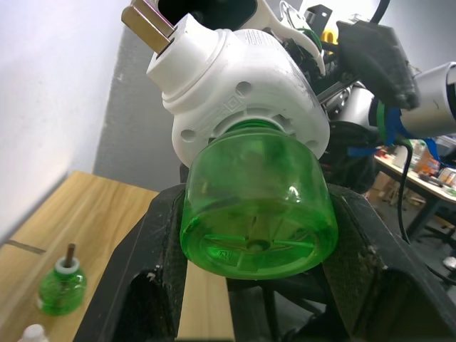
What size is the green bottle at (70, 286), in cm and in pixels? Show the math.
True size ~ 4.4 cm
Opposite edges: (50, 271), (84, 296)
Size in the image = sqrt((84 - 50)**2 + (296 - 271)**2) = 42 px
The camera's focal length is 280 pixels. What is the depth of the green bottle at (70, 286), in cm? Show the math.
Depth = focal length * true size / size in the image = 280 * 4.4 / 42 = 29.3 cm
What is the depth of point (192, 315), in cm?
34.1
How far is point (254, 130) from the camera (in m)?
0.088
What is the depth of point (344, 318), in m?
0.071
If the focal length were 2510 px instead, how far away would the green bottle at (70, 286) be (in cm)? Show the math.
Depth = focal length * true size / size in the image = 2510 * 4.4 / 42 = 263.0 cm
